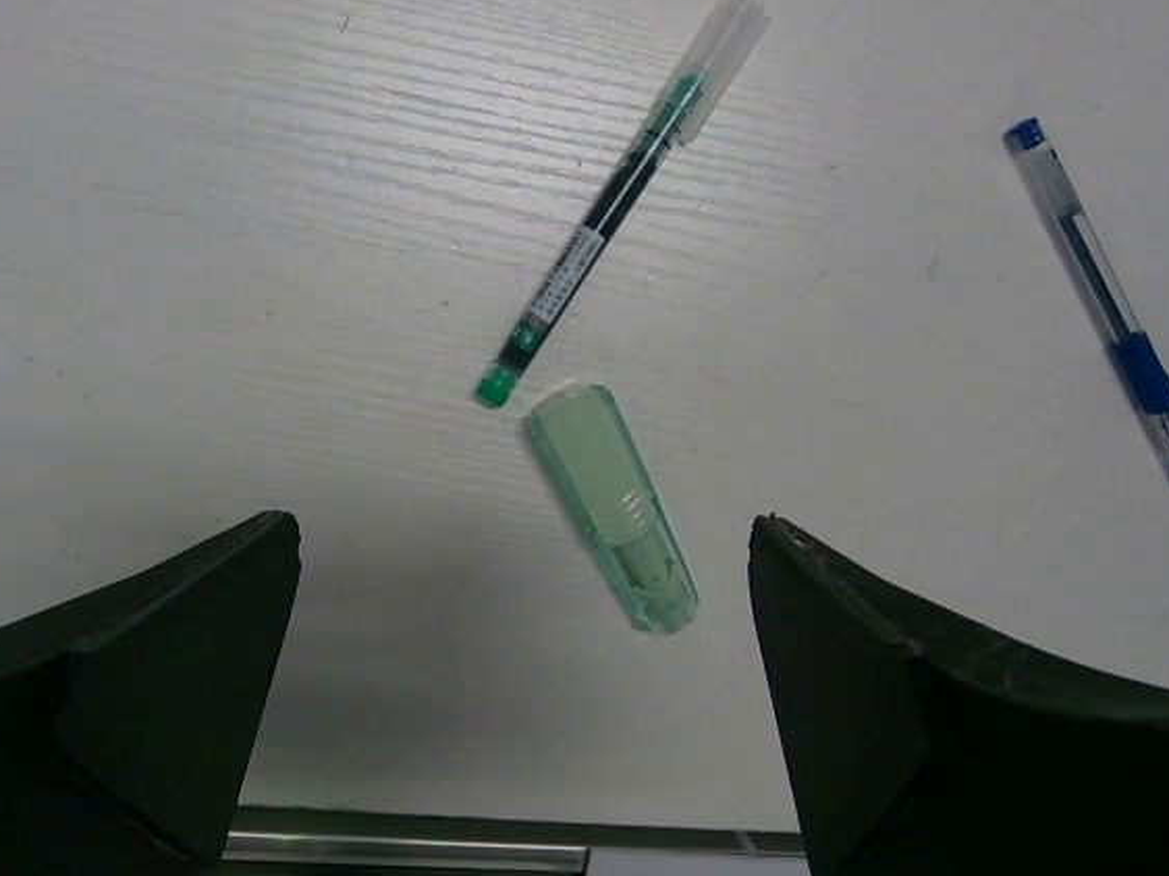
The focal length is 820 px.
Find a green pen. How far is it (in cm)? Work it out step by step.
Location: (738, 21)
Endpoints: (490, 406), (751, 1)
Span in the image = sqrt((751 - 490)**2 + (406 - 1)**2) = 482 px
Actual span ~ 14.4 cm
Distance from the camera = focal length * actual span / span in the image = 820 * 14.4 / 482 = 24.5 cm
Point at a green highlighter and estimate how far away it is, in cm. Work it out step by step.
Location: (580, 436)
Endpoints: (582, 528), (654, 492)
Span in the image = sqrt((654 - 582)**2 + (528 - 492)**2) = 80 px
Actual span ~ 2.5 cm
Distance from the camera = focal length * actual span / span in the image = 820 * 2.5 / 80 = 25.6 cm
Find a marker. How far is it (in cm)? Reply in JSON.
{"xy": [1167, 416], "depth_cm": 28.3}
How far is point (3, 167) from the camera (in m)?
0.215
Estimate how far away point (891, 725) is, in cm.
8.6
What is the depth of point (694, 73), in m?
0.240
